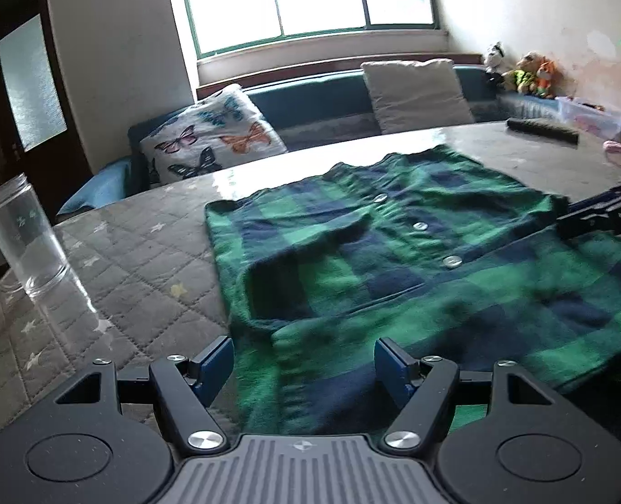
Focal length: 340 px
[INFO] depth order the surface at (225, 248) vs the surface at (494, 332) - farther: The surface at (225, 248)
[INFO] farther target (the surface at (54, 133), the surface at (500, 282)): The surface at (54, 133)
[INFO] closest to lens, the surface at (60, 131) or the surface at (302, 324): The surface at (302, 324)
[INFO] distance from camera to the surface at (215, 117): 61 in
